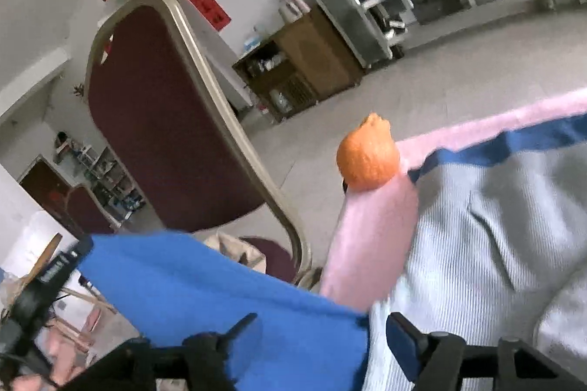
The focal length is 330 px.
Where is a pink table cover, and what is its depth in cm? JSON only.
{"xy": [372, 238], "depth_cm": 43.4}
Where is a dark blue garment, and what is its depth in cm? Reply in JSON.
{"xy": [558, 134], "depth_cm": 33.0}
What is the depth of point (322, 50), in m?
1.88
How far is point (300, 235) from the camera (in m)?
0.50
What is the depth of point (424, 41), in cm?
182.4
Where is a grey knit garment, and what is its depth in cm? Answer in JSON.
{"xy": [515, 247], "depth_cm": 29.0}
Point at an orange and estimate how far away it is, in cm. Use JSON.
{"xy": [367, 158], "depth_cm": 45.0}
